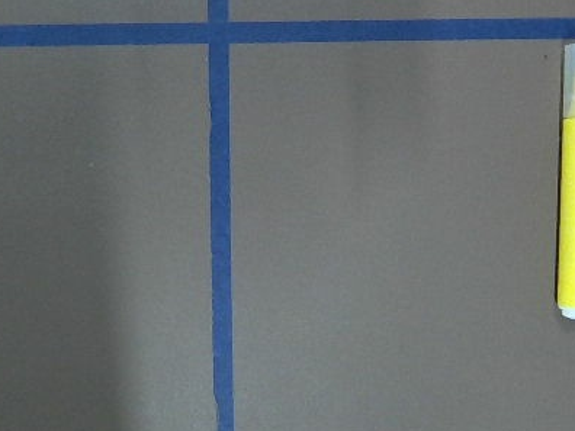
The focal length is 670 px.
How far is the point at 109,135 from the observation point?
1.064 ft

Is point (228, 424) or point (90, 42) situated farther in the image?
point (228, 424)

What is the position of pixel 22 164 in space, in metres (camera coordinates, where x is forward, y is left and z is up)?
(0.321, 0.130, 0.025)

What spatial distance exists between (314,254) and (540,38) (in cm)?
15.3

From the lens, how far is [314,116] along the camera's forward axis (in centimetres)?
33.3

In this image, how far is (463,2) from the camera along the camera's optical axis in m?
0.335

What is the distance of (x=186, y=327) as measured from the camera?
1.102ft

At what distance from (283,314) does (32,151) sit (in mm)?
149

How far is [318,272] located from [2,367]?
0.550 feet

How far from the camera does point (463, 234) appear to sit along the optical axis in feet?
1.133

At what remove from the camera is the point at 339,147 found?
336 mm

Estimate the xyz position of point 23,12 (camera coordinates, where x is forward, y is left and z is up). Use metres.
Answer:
(0.315, 0.127, 0.098)

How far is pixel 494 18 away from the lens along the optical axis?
337mm

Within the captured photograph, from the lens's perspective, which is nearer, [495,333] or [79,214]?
[79,214]

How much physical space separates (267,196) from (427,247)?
8.5 cm

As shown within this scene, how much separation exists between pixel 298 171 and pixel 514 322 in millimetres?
136

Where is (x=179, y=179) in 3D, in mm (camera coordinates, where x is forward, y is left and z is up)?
(329, 54, 18)

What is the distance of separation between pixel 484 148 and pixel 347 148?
0.068m

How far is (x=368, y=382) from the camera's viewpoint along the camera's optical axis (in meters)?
0.347

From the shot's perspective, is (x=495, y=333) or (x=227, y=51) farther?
(x=495, y=333)

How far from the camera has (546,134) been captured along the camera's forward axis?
34.5cm
